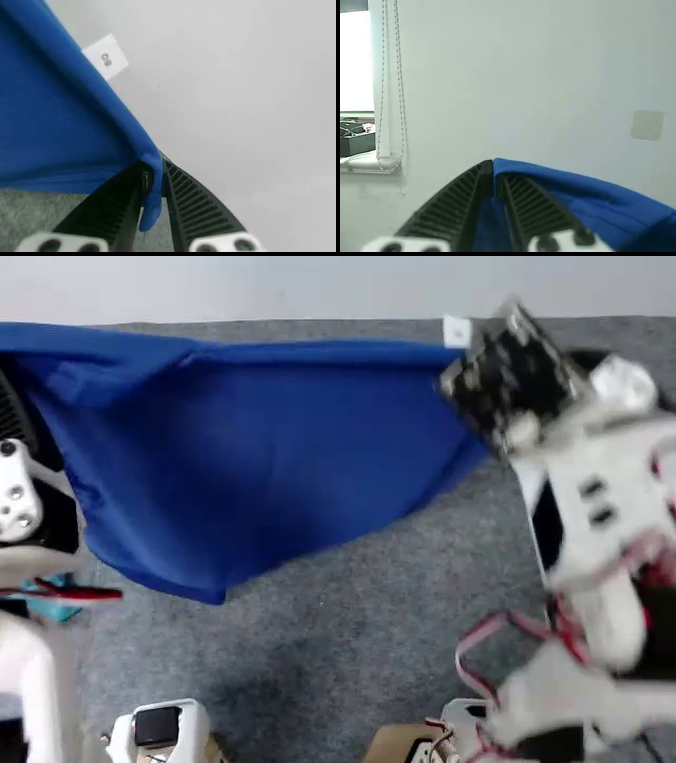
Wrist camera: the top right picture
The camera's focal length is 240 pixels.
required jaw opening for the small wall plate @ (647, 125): 6.2 cm
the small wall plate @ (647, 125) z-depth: 51.0 cm
